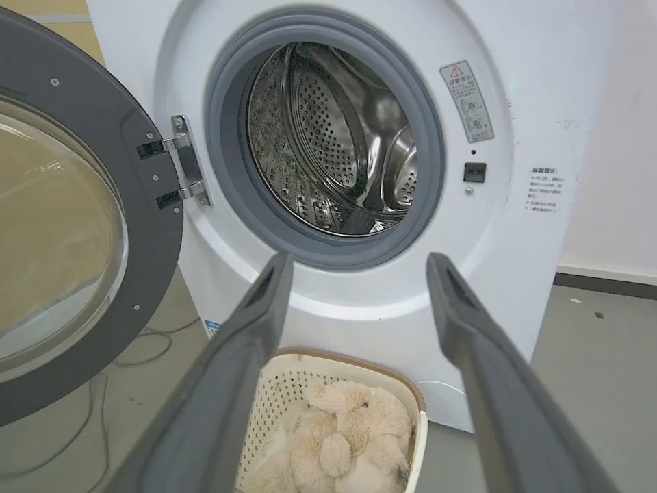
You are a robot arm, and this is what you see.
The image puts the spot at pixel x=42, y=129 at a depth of 36.6 cm.
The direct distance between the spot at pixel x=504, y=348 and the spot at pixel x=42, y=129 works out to 47.7 cm.
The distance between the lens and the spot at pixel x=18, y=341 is 38.2 cm.
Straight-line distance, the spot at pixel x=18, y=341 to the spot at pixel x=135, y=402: 42.8 cm.
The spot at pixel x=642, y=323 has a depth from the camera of 72.6 cm.
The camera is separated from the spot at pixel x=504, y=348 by 7.2 cm.
